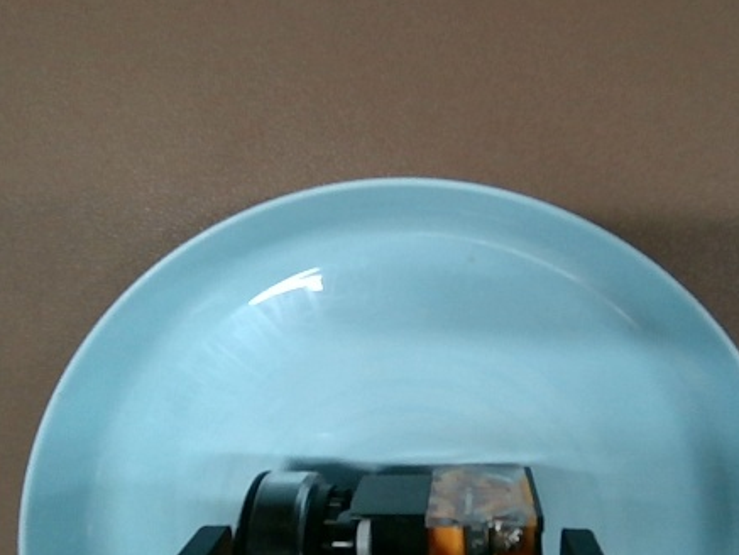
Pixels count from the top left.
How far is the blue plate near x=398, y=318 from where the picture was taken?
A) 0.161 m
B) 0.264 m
A) 0.161 m
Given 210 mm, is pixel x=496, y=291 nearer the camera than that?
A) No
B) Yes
B) Yes
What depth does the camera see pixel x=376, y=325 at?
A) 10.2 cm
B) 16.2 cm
B) 16.2 cm
